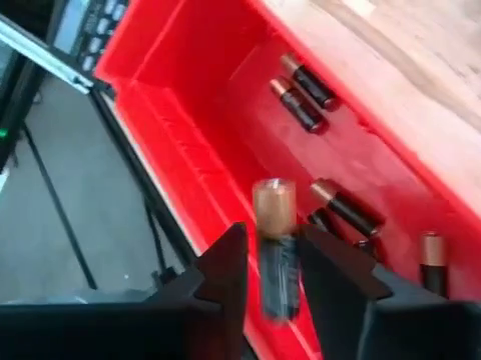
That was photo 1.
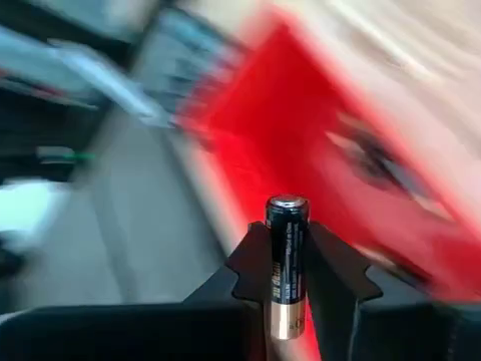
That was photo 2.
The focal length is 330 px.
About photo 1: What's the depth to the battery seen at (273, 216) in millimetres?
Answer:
The battery seen at (273, 216) appears at a camera distance of 102mm.
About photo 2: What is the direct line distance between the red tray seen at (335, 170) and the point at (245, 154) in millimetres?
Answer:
A string stretched from the red tray seen at (335, 170) to the point at (245, 154) would measure 78mm.
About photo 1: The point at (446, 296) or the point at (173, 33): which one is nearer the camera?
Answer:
Comparing how far the point at (446, 296) and the point at (173, 33) are from the camera, the nearer is the point at (446, 296).
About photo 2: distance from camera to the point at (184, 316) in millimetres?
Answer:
The point at (184, 316) sits 35mm from the camera.
